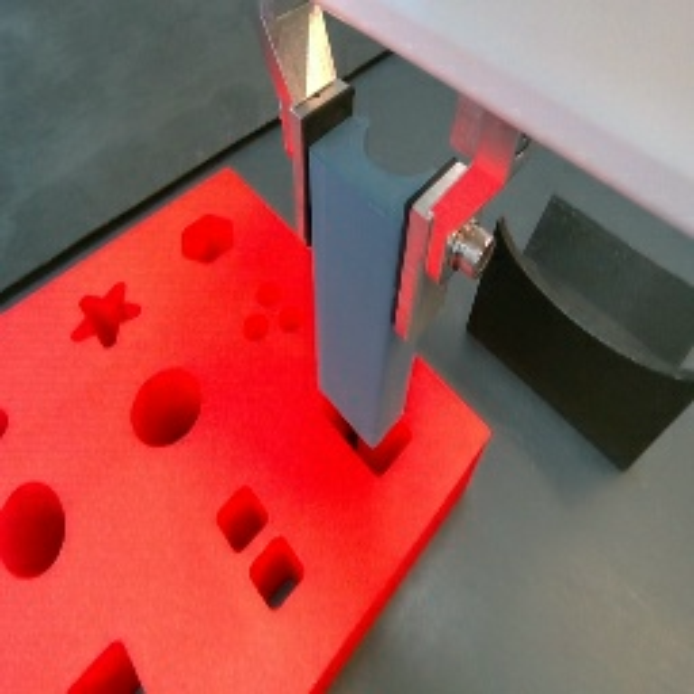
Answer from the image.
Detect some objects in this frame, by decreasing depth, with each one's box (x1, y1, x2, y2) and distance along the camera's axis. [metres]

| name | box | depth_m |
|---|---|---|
| black curved block | [469, 201, 694, 469] | 0.249 |
| red board with holes | [0, 171, 488, 694] | 0.191 |

